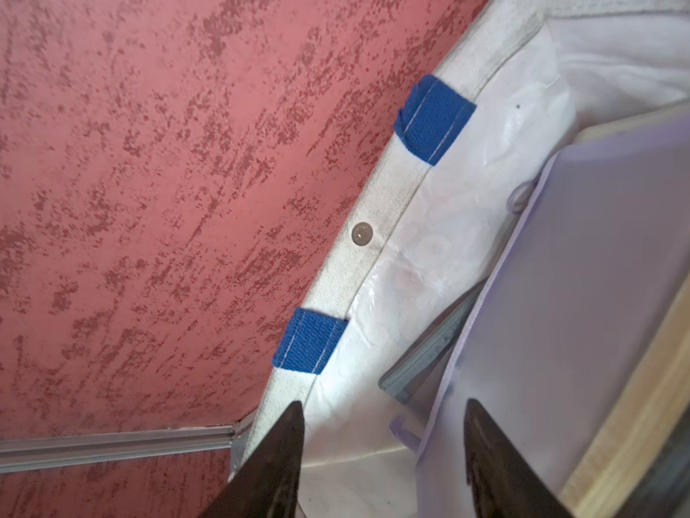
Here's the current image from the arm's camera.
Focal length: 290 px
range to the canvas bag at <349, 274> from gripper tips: 3.8 inches
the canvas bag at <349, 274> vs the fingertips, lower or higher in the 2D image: higher
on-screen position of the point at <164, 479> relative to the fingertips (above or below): below
